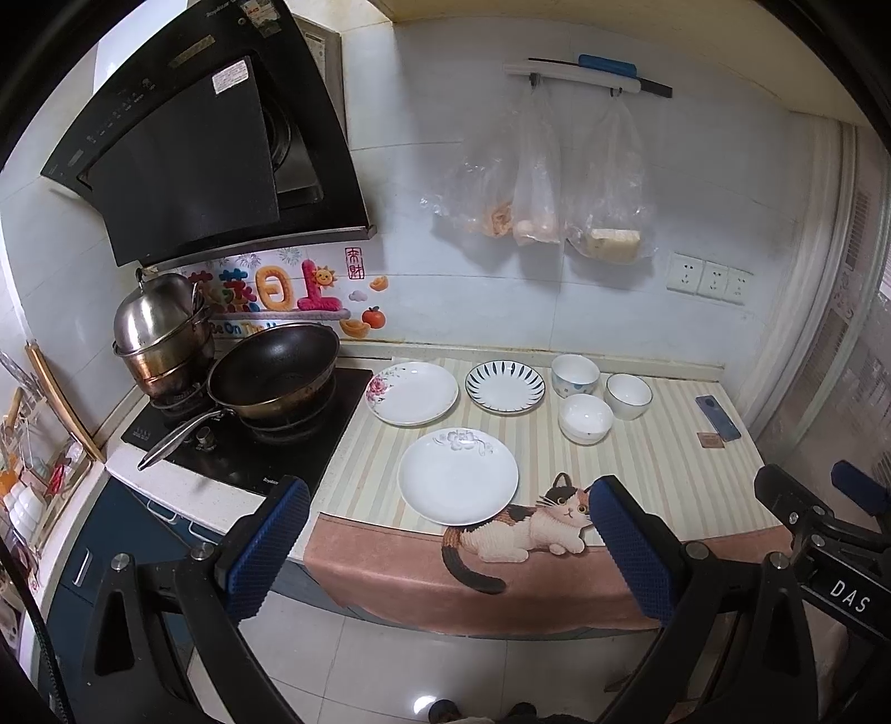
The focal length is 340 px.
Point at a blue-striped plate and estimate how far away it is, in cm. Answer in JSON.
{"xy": [505, 386], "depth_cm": 77.8}
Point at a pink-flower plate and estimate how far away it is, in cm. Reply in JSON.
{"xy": [412, 392], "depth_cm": 77.3}
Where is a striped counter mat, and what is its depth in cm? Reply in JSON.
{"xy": [657, 478], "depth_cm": 54.8}
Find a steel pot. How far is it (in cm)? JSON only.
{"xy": [158, 333], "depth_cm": 57.5}
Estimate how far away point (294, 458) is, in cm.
61.0
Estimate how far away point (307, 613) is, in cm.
95.9
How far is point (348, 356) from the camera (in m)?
0.886
